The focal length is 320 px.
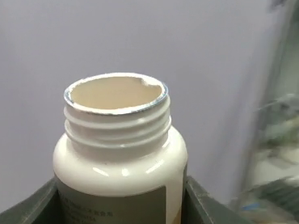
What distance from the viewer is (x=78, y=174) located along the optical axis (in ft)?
0.326

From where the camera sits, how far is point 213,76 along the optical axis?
694mm

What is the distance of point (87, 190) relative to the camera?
9.8 centimetres

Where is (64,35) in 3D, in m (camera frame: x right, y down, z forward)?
(-0.173, -0.152, 0.651)

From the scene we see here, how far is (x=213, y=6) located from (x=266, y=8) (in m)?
0.115

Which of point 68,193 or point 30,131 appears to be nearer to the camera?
point 68,193

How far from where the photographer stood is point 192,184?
0.126 meters

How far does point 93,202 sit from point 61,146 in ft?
0.074

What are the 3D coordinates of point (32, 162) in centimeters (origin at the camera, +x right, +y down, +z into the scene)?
(-28.5, 12.1, 74.9)

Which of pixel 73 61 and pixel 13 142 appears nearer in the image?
pixel 73 61

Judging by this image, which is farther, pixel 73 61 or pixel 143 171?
pixel 73 61

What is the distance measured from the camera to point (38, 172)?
0.761 metres

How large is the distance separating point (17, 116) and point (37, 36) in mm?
184

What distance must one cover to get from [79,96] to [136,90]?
0.021m

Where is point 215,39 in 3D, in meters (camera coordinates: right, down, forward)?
(0.137, -0.151, 0.684)

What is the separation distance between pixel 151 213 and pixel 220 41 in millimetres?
628

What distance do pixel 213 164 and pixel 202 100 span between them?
0.484 ft

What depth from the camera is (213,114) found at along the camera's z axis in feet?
2.309

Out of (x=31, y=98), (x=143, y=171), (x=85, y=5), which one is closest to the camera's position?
(x=143, y=171)

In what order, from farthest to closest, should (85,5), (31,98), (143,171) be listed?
(31,98) > (85,5) > (143,171)

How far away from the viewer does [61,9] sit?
0.637 meters

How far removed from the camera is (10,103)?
2.269 feet

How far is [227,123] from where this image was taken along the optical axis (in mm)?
711
